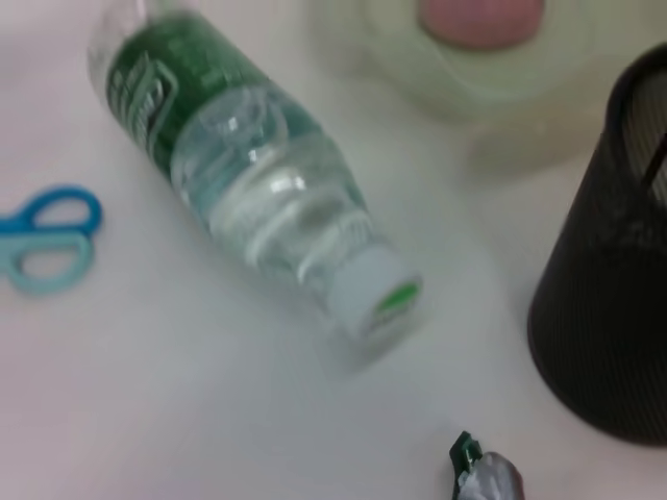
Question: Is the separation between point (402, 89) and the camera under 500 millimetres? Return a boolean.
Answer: true

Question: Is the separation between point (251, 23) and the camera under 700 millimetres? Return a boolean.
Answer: true

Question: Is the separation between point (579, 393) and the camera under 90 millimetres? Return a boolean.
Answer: false

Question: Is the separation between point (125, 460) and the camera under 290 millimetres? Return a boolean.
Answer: true

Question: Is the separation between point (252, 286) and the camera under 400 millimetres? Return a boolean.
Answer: true

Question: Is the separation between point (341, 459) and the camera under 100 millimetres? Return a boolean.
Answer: false

